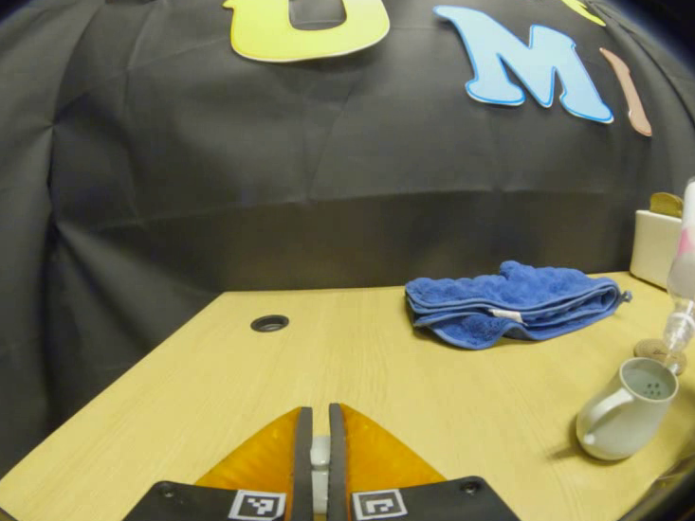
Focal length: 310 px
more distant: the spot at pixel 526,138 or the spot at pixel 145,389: spot at pixel 526,138
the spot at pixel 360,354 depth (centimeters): 34.4
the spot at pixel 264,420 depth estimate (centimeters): 22.1
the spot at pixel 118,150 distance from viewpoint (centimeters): 41.5
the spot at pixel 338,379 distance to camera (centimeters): 29.3
